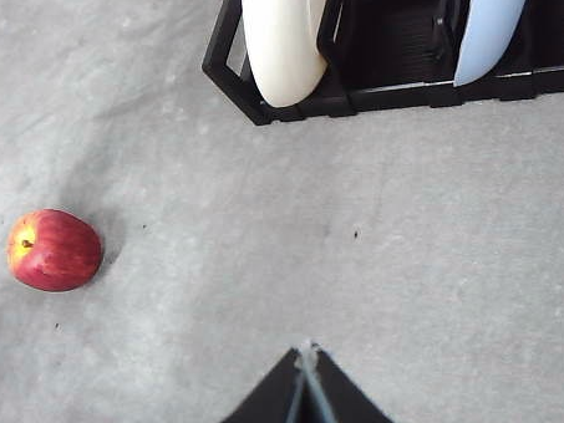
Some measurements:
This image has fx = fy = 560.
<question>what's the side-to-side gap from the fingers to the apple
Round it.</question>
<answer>Left by 0.22 metres</answer>
